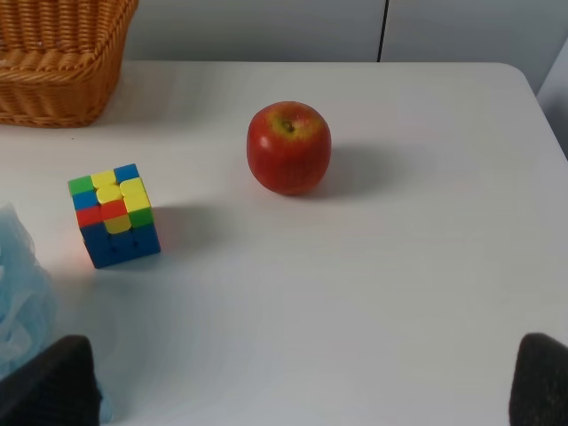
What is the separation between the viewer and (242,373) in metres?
0.391

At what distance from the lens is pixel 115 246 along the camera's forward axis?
41.6 cm

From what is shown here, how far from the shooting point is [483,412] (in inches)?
14.94

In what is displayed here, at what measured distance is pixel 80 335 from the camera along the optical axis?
40.5 cm

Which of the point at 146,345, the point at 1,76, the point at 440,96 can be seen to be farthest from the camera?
the point at 440,96

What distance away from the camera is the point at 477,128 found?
0.578m

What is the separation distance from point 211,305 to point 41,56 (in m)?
0.406

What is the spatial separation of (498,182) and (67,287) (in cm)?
40.0

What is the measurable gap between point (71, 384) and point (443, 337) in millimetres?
348

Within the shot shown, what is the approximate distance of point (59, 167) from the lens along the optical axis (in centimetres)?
51.9

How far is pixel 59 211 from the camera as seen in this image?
48.3 cm

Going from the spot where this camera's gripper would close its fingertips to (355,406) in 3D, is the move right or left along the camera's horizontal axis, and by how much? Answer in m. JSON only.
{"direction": "right", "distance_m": 0.046}

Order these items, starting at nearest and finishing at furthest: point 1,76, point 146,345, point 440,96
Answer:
1. point 146,345
2. point 1,76
3. point 440,96

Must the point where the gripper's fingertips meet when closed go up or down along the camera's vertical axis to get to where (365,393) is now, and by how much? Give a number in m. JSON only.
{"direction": "down", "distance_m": 0.097}

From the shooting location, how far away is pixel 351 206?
49.9 cm

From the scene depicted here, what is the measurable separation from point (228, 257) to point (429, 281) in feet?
0.551

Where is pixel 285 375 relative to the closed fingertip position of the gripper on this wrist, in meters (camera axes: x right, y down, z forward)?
(-0.003, 0.087, 0.270)

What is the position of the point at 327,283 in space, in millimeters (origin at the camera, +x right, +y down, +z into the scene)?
(34, 57, 442)

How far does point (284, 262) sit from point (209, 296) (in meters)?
0.069

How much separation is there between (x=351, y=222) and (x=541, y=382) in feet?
1.228

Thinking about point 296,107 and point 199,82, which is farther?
point 199,82

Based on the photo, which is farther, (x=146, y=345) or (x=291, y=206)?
(x=291, y=206)

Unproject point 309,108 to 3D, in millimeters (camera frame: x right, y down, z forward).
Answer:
(21, -93, 477)

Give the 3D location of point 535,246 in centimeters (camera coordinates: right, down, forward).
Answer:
(21.8, 2.8, 47.7)

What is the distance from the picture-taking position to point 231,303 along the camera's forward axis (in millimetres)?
427

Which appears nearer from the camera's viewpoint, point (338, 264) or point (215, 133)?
point (338, 264)

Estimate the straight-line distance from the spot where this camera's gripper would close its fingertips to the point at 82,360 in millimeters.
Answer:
49
